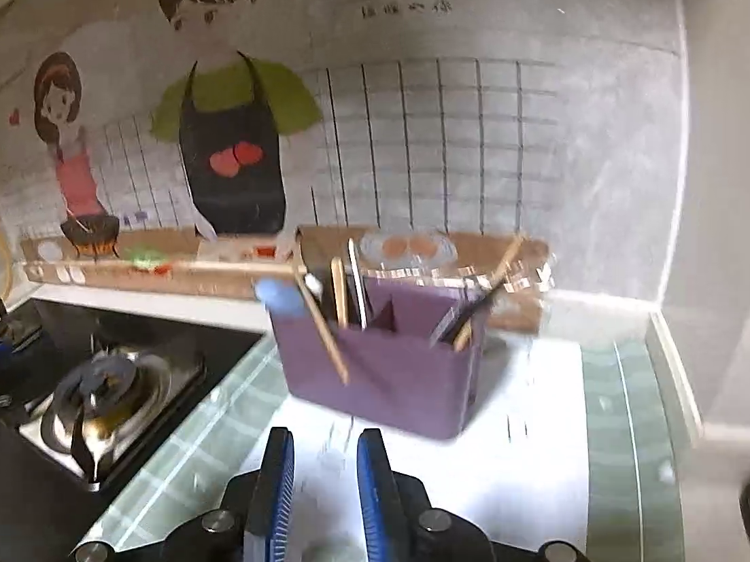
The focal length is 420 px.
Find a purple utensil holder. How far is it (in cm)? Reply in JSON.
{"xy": [411, 386], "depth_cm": 33.3}
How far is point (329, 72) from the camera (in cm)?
39.6
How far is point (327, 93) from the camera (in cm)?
41.2
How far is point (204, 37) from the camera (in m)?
0.417
